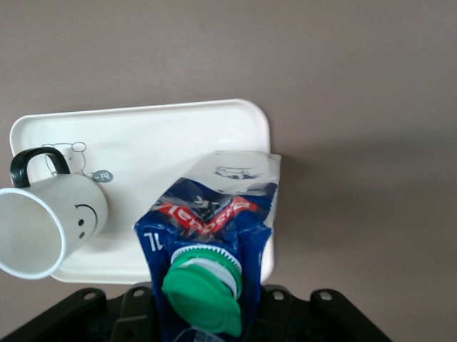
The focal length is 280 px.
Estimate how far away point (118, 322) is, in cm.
9.4
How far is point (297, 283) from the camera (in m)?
0.336
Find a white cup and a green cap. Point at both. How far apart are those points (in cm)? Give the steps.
White cup: pixel (38, 234), depth ≈ 30.6 cm
Green cap: pixel (202, 281), depth ≈ 10.8 cm
Offset in the image plane ≈ 20.5 cm
Depth offset = 30.6 - 10.8 = 19.8 cm
Distance = √(offset in the image plane² + depth offset²) = √(20.5² + 19.8²) = 28.5 cm
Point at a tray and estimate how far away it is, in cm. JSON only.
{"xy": [136, 149], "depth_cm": 32.0}
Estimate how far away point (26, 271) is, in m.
0.274
